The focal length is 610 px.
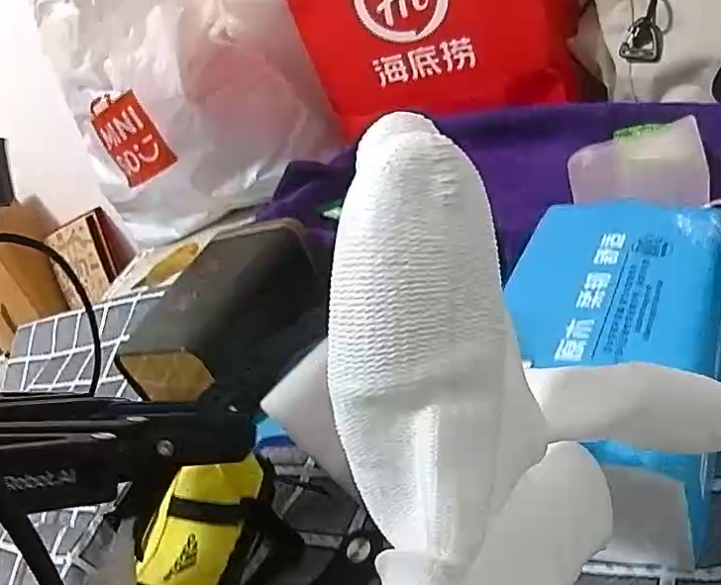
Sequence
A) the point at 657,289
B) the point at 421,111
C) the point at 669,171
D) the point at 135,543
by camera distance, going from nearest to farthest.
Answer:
1. the point at 657,289
2. the point at 135,543
3. the point at 669,171
4. the point at 421,111

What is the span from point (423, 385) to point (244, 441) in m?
0.154

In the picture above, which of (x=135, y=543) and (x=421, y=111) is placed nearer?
(x=135, y=543)

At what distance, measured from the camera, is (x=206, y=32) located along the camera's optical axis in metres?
0.544

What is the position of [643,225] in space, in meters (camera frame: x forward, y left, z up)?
(0.242, -0.117, 0.033)

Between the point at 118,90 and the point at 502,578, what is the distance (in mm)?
580

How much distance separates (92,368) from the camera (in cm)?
49.4

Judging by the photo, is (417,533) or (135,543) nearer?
(417,533)

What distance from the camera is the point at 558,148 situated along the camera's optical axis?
0.467 metres

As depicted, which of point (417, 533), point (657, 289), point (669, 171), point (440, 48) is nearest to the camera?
point (417, 533)

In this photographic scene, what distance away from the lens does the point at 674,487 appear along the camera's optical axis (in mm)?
147

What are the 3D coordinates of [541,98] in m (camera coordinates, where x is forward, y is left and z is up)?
(0.489, -0.141, 0.171)

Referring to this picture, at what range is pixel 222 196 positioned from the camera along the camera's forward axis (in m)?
0.603

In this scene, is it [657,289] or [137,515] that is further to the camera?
[137,515]

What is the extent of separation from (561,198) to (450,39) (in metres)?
0.191

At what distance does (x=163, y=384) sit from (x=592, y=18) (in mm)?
443

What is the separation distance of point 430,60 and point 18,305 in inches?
35.26

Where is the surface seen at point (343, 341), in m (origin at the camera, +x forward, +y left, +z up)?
(0.087, 0.002, -0.007)

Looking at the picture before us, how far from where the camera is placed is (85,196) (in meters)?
0.993

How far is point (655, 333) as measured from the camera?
18.7cm

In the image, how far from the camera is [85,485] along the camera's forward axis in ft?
0.509

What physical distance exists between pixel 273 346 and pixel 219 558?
14.7cm

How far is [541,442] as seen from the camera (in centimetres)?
10.2
